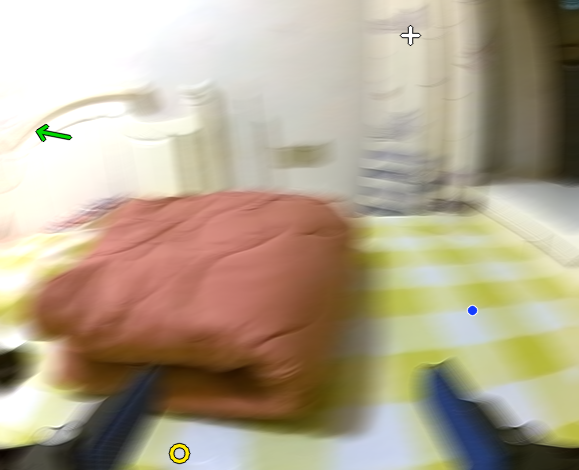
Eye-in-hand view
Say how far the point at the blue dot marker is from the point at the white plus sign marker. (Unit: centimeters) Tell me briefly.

91.8 cm

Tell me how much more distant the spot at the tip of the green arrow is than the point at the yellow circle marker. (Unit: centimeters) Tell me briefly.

102.9 cm farther.

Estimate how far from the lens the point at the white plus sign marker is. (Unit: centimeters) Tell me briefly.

Roughly 83.0 cm from the viewpoint.

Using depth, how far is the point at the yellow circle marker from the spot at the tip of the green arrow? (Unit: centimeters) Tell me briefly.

Straight line: 173.9 cm.

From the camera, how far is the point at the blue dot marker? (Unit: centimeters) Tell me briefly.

The camera is 30.6 cm from the point at the blue dot marker.

